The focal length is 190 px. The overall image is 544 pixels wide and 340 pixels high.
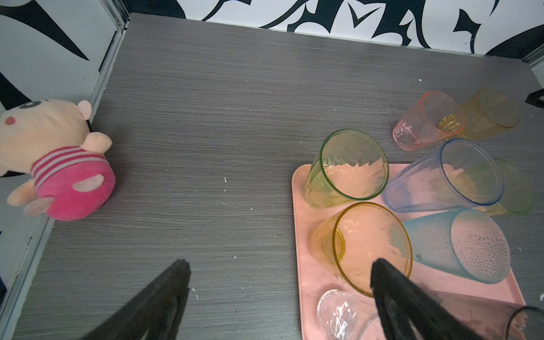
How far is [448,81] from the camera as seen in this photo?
509mm

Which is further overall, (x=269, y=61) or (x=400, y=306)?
(x=269, y=61)

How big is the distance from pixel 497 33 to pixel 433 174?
64.1 centimetres

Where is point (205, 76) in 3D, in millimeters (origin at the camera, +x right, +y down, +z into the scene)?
(-159, -180, 417)

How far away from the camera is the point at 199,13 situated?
0.490 metres

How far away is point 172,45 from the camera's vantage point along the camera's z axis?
17.22 inches

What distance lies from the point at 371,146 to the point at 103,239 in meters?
0.401

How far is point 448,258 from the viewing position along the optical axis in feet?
0.764

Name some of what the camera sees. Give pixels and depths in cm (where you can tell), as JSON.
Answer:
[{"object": "doll", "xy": [59, 161], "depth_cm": 24.5}, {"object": "blue glass", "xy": [441, 176]}, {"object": "amber glass", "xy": [374, 244]}, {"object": "teal glass", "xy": [459, 244]}, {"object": "green glass", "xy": [350, 164]}, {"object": "clear glass", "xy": [335, 314]}]

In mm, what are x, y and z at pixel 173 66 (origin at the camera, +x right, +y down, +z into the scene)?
(-229, -199, 416)

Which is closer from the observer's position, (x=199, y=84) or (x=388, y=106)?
(x=199, y=84)

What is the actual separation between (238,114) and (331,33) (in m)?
0.374

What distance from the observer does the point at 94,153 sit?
0.892ft

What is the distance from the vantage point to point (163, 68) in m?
0.411

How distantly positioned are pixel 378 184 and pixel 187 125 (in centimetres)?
33.9

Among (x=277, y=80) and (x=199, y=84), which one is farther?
(x=277, y=80)

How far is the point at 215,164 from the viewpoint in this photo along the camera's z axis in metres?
0.347

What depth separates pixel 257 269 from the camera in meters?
0.295
